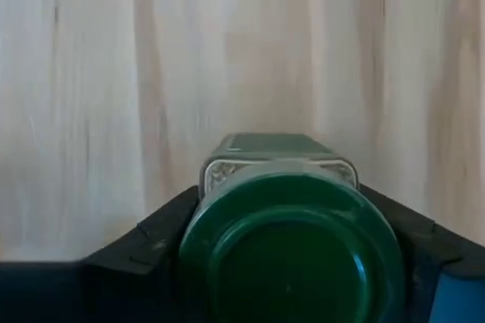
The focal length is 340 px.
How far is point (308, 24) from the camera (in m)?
0.169
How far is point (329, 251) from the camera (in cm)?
6.5
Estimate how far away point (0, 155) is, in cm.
16.5
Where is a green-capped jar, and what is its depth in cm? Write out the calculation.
Position in the image: (291, 253)
Opposite edges: (188, 228), (389, 228)
Size in pixels = 389 - 188 = 201 px
Physical size ≈ 4.0 cm
Depth = focal length * physical size / size in pixels = 340 * 4.0 / 201 = 6.8 cm
